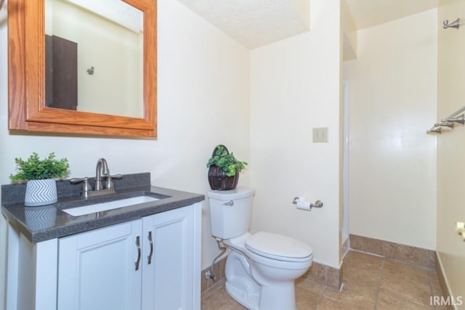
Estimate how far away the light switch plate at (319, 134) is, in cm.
185.9
